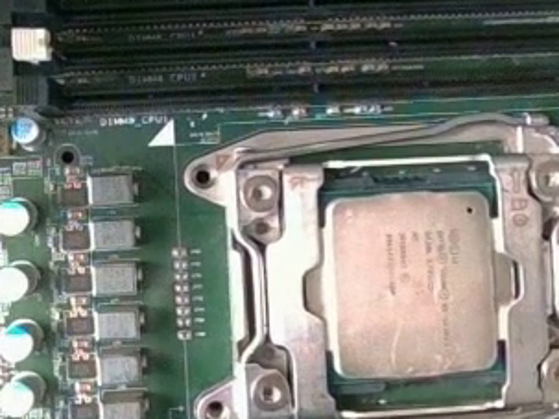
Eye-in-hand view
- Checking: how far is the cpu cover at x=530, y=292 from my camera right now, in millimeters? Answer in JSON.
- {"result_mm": 175}
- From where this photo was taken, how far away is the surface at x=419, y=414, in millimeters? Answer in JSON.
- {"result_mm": 176}
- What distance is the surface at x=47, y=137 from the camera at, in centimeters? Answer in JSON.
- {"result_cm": 17.0}
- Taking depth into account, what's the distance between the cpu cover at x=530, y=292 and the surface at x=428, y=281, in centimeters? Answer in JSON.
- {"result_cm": 2.5}
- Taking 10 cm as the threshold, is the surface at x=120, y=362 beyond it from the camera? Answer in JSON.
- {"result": true}
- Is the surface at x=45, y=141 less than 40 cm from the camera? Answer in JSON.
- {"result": true}
